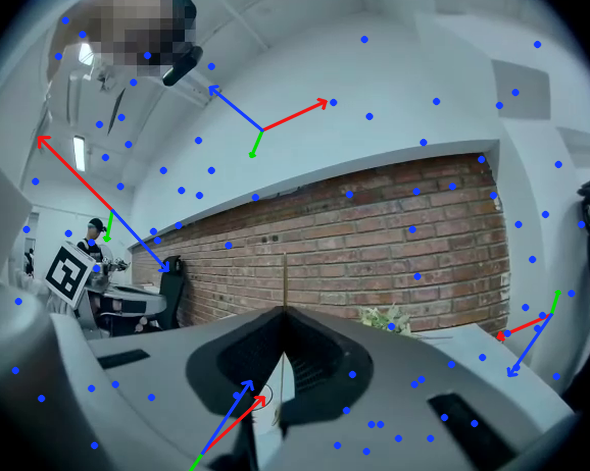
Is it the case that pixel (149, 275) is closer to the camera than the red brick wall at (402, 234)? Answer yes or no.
No
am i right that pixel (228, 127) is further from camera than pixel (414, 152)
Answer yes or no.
Yes
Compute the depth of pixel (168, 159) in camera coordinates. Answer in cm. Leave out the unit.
150.1
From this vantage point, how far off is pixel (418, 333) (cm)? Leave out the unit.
43.6
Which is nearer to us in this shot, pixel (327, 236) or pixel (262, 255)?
pixel (327, 236)
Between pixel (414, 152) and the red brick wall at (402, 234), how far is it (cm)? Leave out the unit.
31.3
